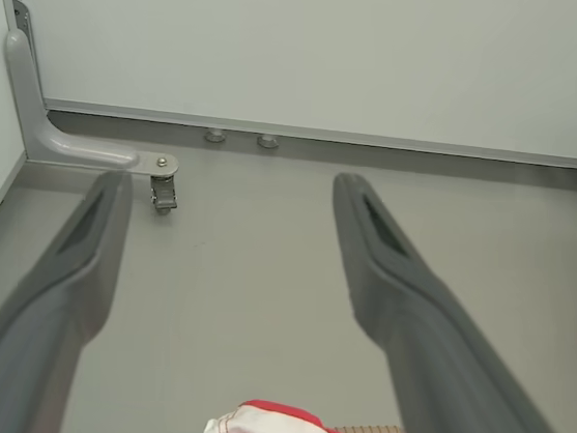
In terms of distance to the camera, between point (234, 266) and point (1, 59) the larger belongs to point (234, 266).
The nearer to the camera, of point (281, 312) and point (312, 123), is point (281, 312).
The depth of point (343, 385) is 61.4 cm.
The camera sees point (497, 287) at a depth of 77.4 cm.
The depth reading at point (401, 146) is 88.5 cm.
